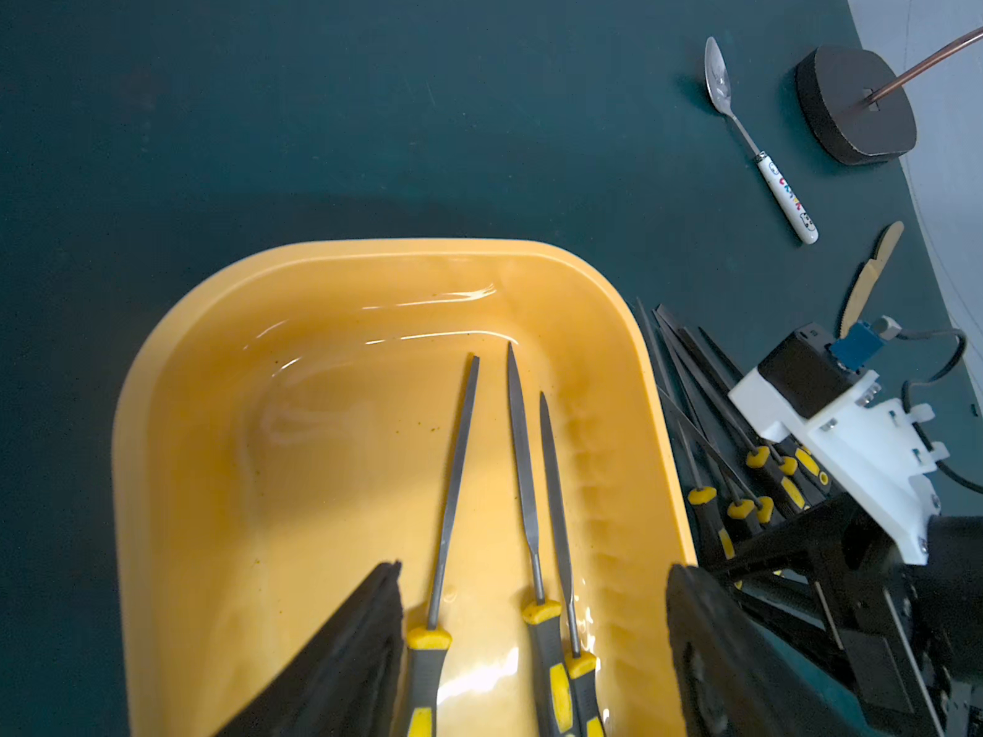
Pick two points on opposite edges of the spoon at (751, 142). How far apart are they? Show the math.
Physical size ≈ 16.9 cm
Edges: (704, 55), (806, 244)
Size in pixels = √((806 - 704)² + (244 - 55)²) = 215 px
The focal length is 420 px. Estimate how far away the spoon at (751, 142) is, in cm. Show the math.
Depth = focal length × physical size / size in pixels = 420 × 16.9 / 215 = 33.0 cm
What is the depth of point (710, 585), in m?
0.084
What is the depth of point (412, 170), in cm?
21.0
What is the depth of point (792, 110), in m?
0.404
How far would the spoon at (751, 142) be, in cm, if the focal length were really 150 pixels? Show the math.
Depth = focal length × physical size / size in pixels = 150 × 16.9 / 215 = 11.8 cm
